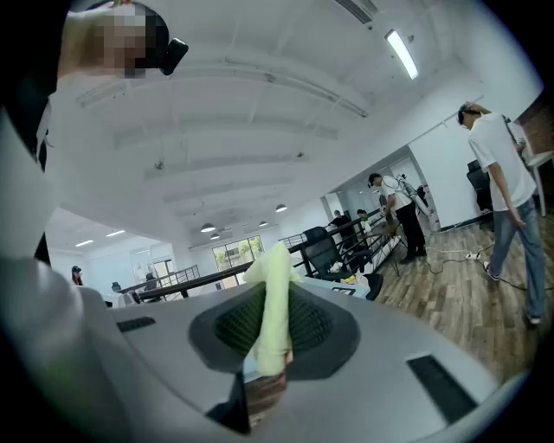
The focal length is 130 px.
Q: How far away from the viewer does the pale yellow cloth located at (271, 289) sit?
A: approx. 0.09m
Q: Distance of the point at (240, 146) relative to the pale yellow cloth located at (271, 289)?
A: approx. 3.80m
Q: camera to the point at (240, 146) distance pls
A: approx. 3.19m
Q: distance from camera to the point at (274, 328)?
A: approx. 0.07m
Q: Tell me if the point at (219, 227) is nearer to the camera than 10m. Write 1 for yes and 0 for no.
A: 1
